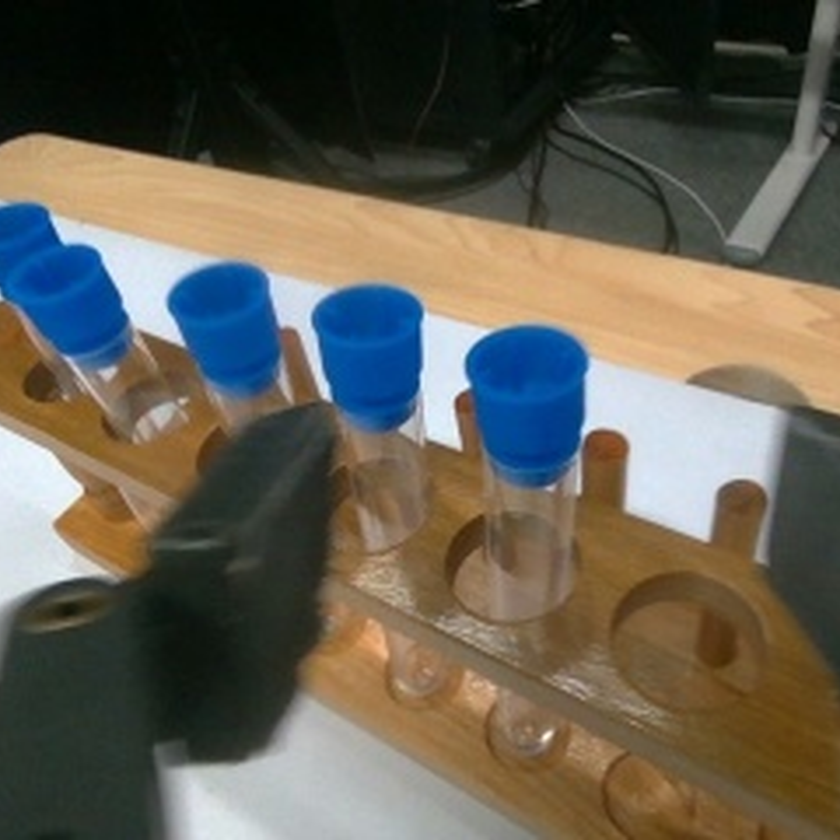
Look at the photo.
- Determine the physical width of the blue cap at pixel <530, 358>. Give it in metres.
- 0.014 m
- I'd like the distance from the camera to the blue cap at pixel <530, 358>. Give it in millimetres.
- 108 mm
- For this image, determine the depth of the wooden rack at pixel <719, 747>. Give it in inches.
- 4.1 in
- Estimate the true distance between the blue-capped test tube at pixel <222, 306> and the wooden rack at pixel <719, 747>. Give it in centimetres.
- 10.2 cm
